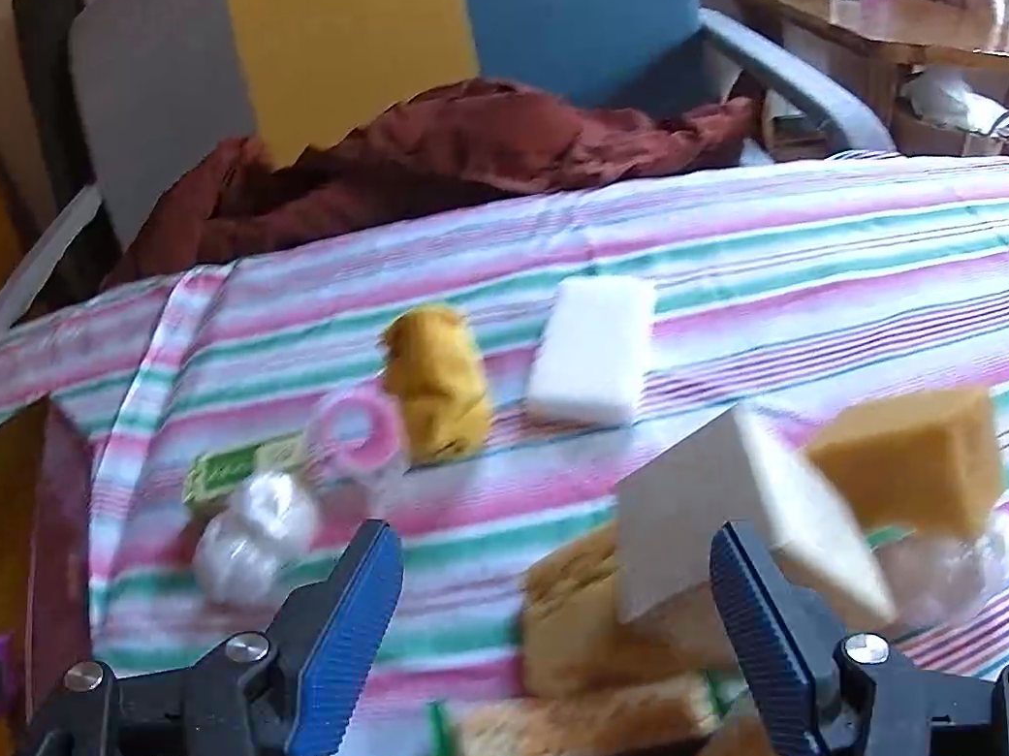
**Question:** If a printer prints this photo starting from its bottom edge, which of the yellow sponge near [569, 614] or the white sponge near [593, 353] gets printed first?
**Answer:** the yellow sponge

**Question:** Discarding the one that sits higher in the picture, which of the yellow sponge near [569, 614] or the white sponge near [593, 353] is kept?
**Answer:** the yellow sponge

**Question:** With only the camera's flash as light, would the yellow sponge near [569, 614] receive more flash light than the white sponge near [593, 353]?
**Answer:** yes

